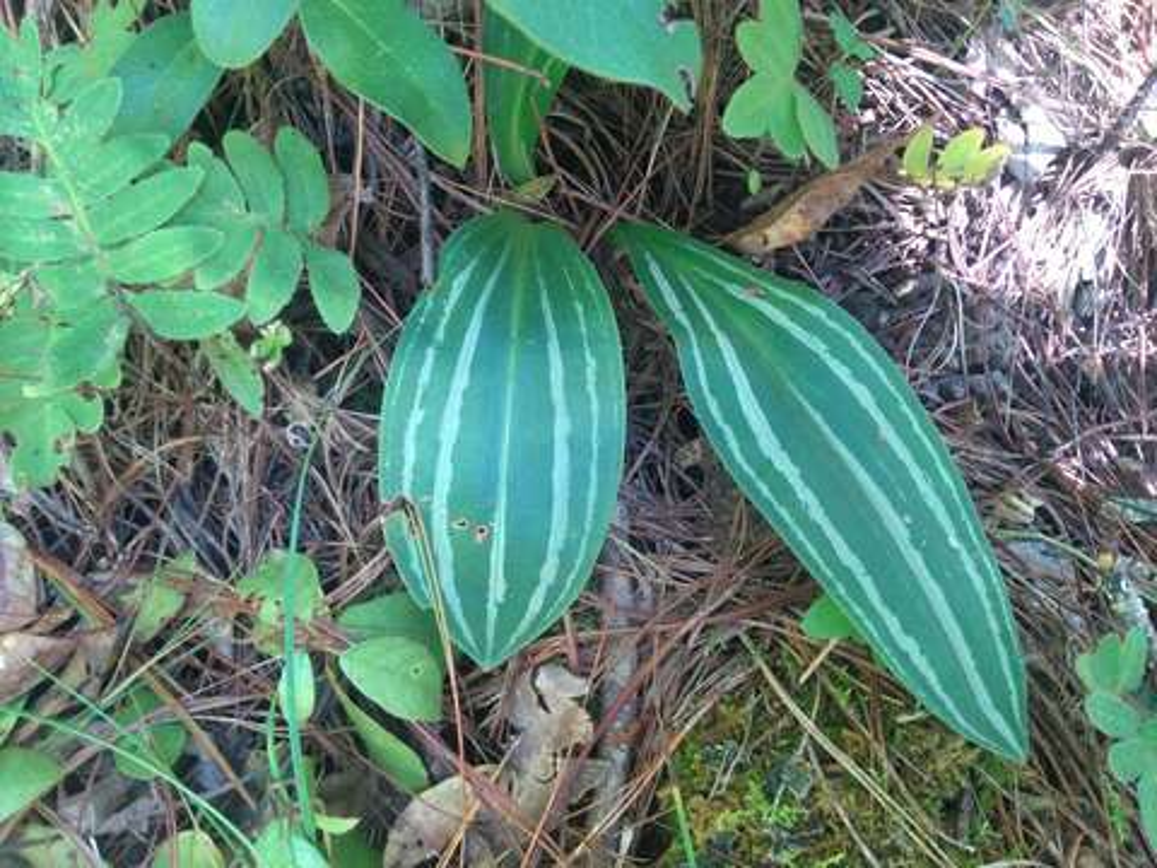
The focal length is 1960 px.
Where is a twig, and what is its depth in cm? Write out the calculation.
Position in the image: (423, 210)
Endpoints: (418, 141), (430, 285)
Apparent span = sqrt((430 - 418)^2 + (285 - 141)^2) = 144 px
True span ≈ 4.3 cm
Distance = focal length * true span / apparent span = 1960 * 4.3 / 144 = 58.5 cm
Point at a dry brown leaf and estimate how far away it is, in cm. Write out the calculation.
Position in the image: (813, 203)
Endpoints: (741, 251), (902, 143)
Apparent span = sqrt((902 - 741)^2 + (251 - 143)^2) = 194 px
True span ≈ 5.8 cm
Distance = focal length * true span / apparent span = 1960 * 5.8 / 194 = 58.6 cm
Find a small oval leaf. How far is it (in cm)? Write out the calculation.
Position in the image: (186, 312)
Endpoints: (128, 302), (244, 314)
Apparent span = sqrt((244 - 128)^2 + (314 - 302)^2) = 117 px
True span ≈ 3.0 cm
Distance = focal length * true span / apparent span = 1960 * 3.0 / 117 = 50.3 cm
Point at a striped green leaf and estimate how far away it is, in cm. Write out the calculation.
Position in the image: (844, 476)
Endpoints: (637, 225), (1023, 755)
Apparent span = sqrt((1023 - 637)^2 + (755 - 225)^2) = 656 px
True span ≈ 17.6 cm
Distance = focal length * true span / apparent span = 1960 * 17.6 / 656 = 52.6 cm
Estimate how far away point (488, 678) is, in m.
0.53
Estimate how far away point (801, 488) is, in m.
0.52
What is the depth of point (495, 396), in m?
0.53
